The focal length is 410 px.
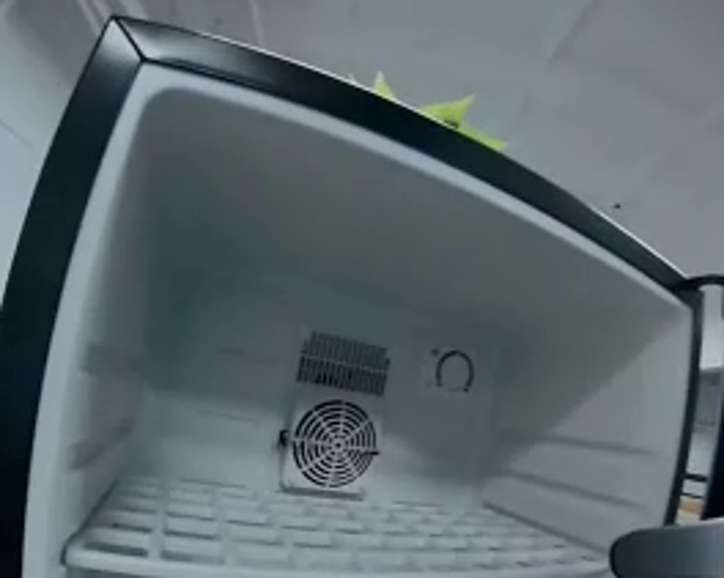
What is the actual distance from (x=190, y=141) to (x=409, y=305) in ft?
0.845

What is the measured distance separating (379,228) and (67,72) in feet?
9.289

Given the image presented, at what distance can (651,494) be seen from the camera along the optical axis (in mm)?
247

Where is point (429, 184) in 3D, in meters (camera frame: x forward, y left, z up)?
(0.200, -0.032, 0.050)

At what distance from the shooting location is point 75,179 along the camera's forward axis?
0.131m

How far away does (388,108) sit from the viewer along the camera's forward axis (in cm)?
18.8

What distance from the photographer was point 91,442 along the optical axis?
0.156 meters

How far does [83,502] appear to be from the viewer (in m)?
0.146

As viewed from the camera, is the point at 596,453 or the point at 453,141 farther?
the point at 596,453

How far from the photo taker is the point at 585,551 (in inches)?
10.47

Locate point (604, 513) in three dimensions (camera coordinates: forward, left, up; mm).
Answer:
(271, -197, -166)

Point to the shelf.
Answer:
[324, 527]

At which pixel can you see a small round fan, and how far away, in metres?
(330, 447), 0.345 metres

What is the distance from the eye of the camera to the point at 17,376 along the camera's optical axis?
110 millimetres

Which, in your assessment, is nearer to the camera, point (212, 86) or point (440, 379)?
point (212, 86)

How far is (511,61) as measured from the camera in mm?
2945

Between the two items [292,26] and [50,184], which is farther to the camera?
[292,26]

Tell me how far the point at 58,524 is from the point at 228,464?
21.2 cm

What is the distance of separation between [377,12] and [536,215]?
316.3 centimetres
